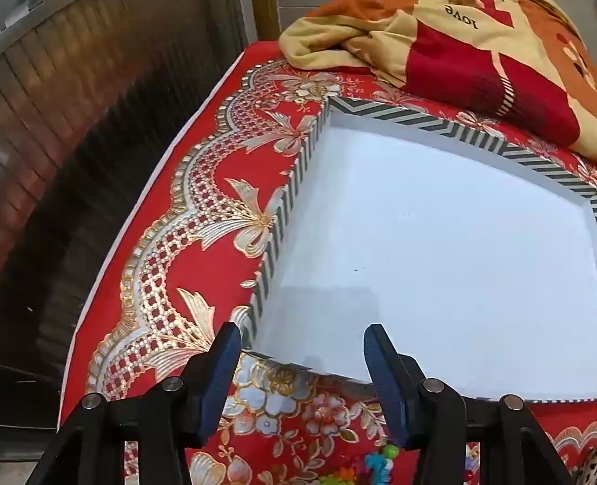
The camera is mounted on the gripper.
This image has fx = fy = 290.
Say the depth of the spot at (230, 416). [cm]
15.0 centimeters
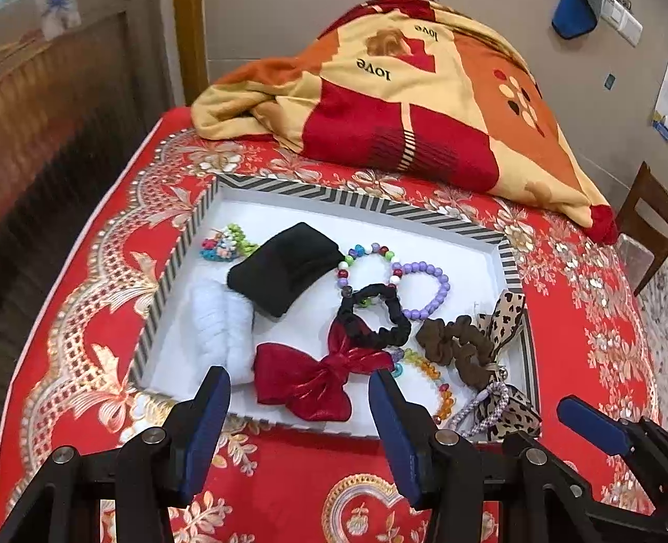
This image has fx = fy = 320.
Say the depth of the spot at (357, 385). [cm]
24.1 centimeters
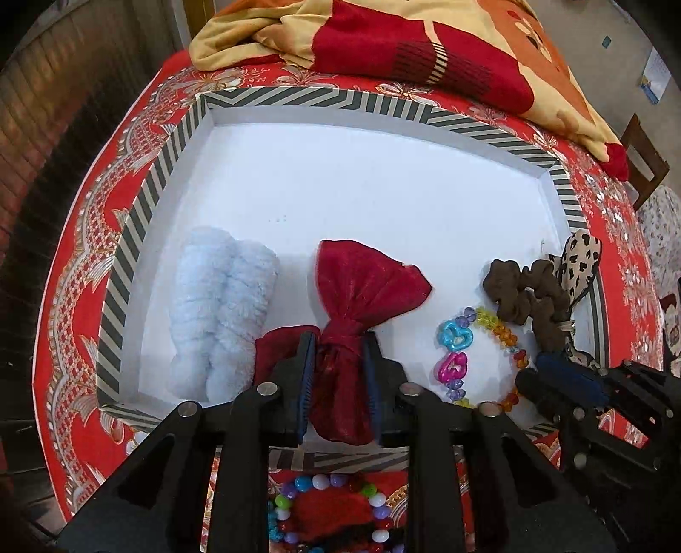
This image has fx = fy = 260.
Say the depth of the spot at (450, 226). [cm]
16.5 centimeters
